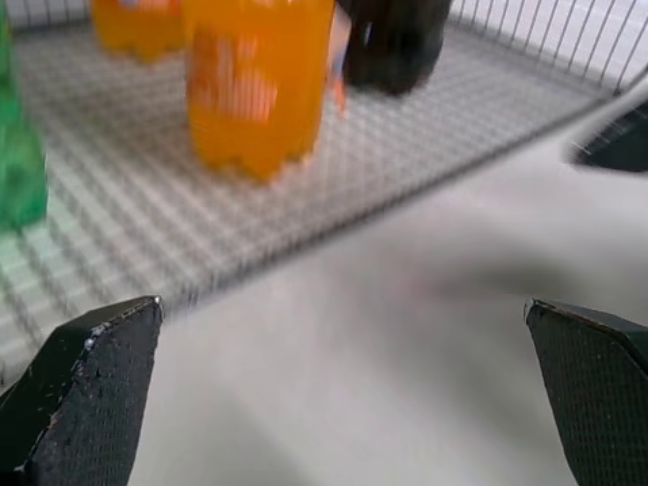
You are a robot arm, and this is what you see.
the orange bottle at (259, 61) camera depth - 0.215 meters
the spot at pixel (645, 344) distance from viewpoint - 0.074 meters
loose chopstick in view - no
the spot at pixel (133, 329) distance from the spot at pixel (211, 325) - 0.096 meters
